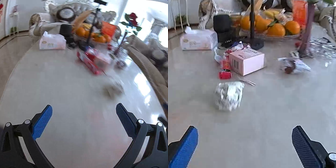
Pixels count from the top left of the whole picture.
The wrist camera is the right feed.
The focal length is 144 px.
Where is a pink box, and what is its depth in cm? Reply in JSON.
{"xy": [247, 61], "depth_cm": 35.4}
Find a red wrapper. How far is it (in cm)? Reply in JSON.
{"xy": [225, 70], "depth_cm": 36.3}
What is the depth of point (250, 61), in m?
0.362
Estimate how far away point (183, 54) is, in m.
0.508
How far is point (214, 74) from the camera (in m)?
0.383
